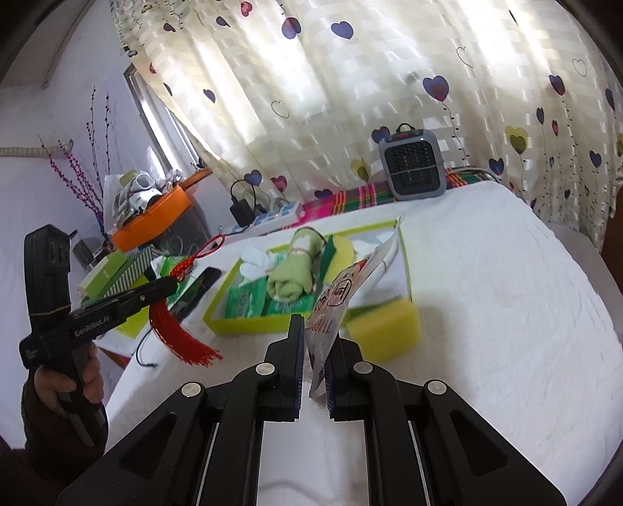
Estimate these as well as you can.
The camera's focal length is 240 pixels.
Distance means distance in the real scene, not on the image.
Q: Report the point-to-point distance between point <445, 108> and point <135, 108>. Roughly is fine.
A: 927 mm
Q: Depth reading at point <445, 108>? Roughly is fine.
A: 398 mm
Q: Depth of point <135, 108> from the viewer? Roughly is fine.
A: 525 mm
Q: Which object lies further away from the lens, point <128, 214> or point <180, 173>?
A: point <180, 173>
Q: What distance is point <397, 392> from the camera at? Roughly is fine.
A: 63 mm
